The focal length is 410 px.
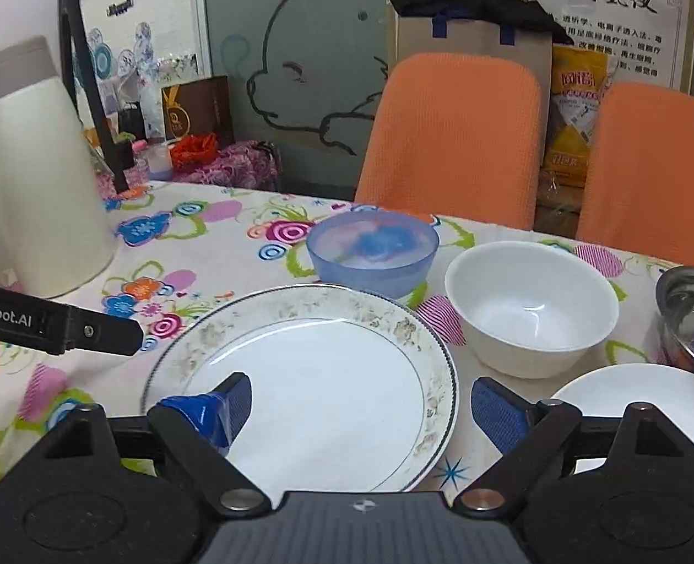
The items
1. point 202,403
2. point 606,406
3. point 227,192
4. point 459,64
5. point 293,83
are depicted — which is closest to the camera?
point 202,403

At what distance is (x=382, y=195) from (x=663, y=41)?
96.9 cm

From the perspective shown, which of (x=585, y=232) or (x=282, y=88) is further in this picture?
(x=282, y=88)

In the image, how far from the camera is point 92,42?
1.743 meters

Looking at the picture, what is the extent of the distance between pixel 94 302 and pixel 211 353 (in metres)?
0.167

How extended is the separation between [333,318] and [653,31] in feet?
4.058

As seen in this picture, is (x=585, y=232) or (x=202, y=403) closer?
(x=202, y=403)

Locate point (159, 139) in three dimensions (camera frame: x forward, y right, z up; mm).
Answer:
(1804, -936, 701)

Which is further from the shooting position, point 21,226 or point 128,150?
point 128,150

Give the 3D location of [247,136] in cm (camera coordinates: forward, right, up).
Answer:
(164.0, -42.9, 61.5)

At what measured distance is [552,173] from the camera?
37.18 inches

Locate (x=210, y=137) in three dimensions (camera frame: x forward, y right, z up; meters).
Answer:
(1.388, -0.504, 0.528)

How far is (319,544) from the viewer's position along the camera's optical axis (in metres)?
0.047

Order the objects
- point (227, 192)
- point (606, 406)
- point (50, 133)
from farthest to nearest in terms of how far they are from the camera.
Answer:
1. point (227, 192)
2. point (50, 133)
3. point (606, 406)

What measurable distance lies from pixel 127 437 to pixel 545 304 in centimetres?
28.0

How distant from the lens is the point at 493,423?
111 millimetres

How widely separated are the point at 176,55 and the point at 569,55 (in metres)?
1.608

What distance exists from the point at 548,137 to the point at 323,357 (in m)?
0.998

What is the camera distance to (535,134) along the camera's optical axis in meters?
0.672

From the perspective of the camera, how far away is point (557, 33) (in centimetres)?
79.3

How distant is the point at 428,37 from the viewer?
36.62 inches

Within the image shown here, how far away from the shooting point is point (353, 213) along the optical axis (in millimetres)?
344

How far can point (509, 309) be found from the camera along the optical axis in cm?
29.0
